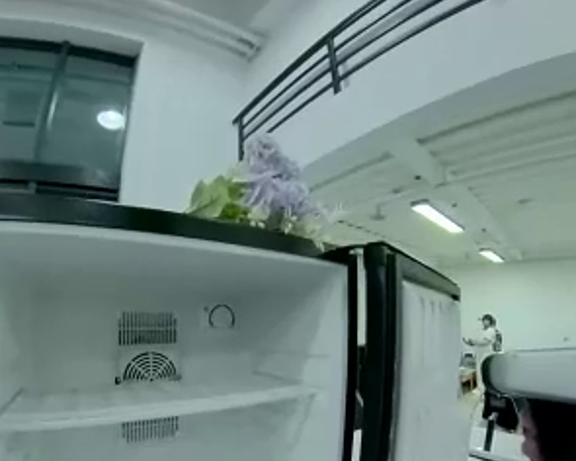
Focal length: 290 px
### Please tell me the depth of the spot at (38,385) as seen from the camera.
0.26 meters

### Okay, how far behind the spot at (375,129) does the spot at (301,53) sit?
0.82 meters

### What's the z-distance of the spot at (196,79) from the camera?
3.49 meters

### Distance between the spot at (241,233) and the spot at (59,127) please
3.66 meters

